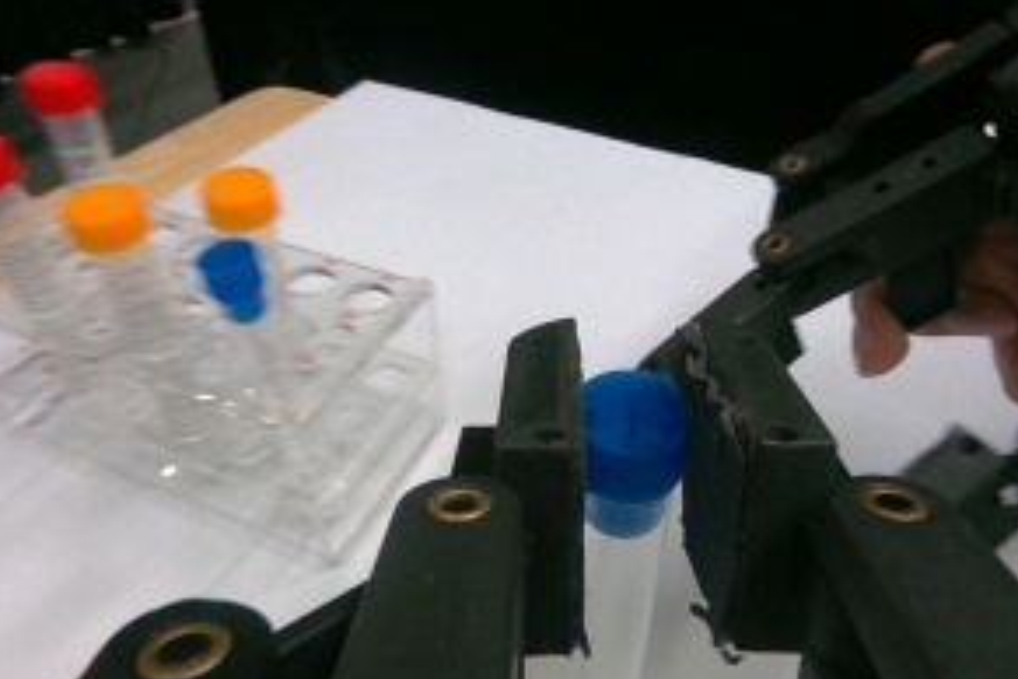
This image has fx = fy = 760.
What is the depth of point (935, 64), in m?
0.167
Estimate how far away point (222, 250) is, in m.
0.203
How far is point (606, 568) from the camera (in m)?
0.108
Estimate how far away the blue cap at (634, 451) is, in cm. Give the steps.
Physical size ~ 2.1 cm
Edge pixels: (634, 372), (634, 533)
Size in the image = 533 - 372 = 161 px
Distance from the camera = focal length * physical size / size in the image = 760 * 2.1 / 161 = 9.9 cm
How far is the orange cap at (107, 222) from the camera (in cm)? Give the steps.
Physical size ~ 1.8 cm
Edge pixels: (100, 187), (113, 249)
Size in the image = sqrt((113 - 100)**2 + (249 - 187)**2) = 63 px
Distance from the camera = focal length * physical size / size in the image = 760 * 1.8 / 63 = 21.7 cm
